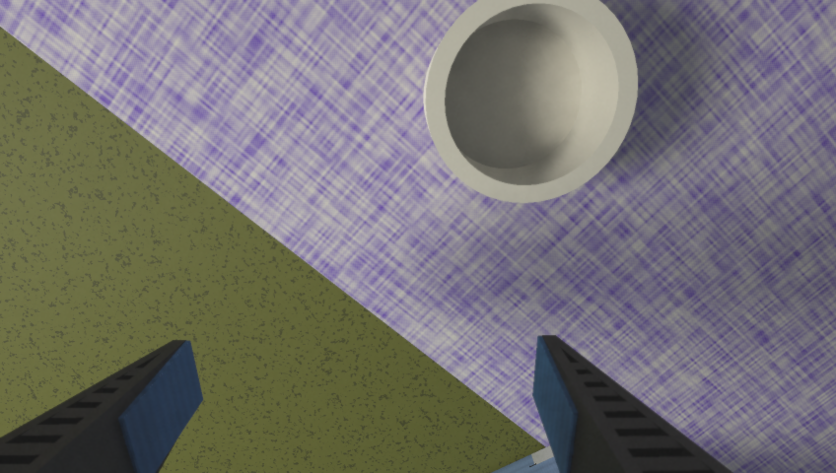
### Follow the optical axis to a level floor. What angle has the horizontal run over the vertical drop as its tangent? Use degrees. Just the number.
18

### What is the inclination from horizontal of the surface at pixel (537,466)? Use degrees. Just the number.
90

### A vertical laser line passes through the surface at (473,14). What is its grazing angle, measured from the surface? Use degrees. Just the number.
90

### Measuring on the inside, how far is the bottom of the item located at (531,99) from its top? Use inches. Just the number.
1

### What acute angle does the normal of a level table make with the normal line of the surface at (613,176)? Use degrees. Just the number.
0

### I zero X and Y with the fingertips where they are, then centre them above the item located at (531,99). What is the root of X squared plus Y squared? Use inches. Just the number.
3

